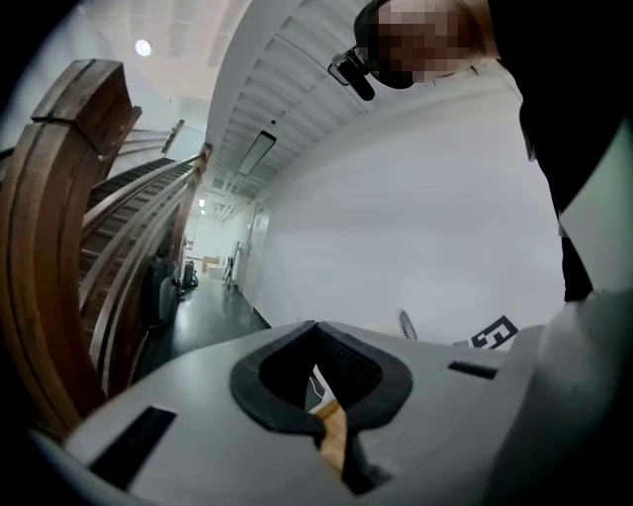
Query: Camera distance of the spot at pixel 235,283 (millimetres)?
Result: 4040 millimetres.
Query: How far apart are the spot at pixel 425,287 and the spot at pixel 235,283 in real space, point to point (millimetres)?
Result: 4517 millimetres.
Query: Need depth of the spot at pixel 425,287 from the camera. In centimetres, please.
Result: 67.6 centimetres.
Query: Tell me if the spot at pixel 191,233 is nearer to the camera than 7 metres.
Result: Yes.
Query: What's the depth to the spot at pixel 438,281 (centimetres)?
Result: 62.9 centimetres.
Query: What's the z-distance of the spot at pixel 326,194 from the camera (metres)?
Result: 1.509 metres.
